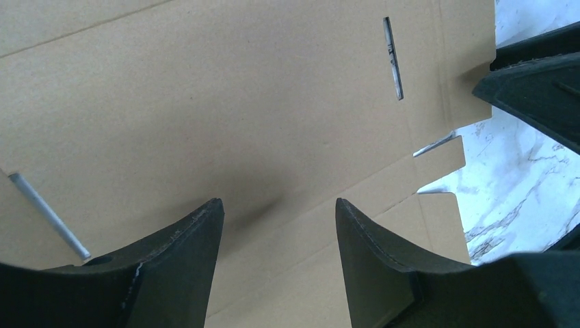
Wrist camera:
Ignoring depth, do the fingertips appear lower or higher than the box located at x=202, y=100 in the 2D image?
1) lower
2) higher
1) lower
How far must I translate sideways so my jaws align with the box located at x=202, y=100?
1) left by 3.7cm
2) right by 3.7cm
1) left by 3.7cm
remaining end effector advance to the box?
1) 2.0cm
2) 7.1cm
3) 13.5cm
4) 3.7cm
4) 3.7cm
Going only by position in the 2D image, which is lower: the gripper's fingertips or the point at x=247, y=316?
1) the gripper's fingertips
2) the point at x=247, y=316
2) the point at x=247, y=316
